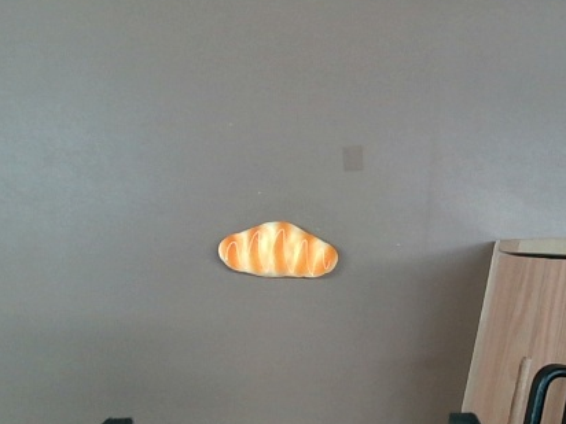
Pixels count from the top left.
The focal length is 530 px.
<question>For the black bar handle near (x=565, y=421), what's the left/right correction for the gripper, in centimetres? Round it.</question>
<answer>Right 18 cm.</answer>
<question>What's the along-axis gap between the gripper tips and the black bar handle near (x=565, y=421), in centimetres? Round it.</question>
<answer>19 cm.</answer>
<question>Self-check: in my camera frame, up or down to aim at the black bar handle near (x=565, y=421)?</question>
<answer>Down.</answer>
